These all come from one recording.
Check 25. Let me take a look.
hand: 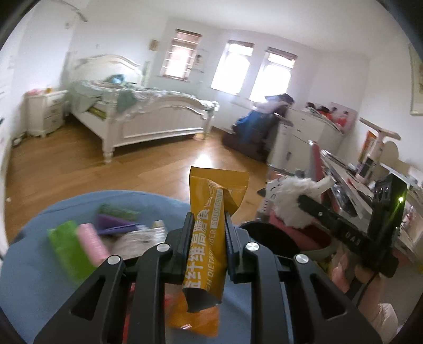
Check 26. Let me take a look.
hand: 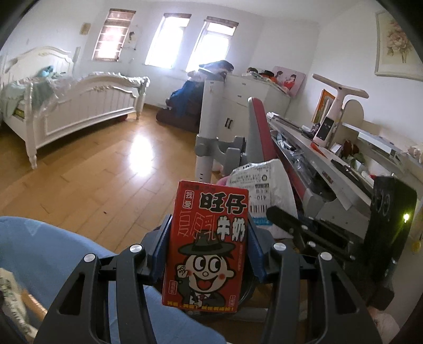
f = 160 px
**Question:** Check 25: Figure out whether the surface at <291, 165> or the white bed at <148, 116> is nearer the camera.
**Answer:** the white bed at <148, 116>

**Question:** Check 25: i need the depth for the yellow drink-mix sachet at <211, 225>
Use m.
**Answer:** about 0.10 metres

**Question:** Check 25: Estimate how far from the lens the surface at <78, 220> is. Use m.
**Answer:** about 0.23 metres

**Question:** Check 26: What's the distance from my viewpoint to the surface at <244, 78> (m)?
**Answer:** about 1.85 metres

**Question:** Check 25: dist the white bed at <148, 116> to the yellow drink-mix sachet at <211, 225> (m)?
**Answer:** about 1.70 metres

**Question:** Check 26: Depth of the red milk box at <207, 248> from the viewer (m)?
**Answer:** about 0.09 metres

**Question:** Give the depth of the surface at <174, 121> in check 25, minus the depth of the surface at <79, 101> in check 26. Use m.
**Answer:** 0.91 metres

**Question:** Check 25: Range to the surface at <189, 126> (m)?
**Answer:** about 2.31 metres

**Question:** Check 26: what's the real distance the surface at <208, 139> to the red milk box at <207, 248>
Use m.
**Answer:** about 0.56 metres

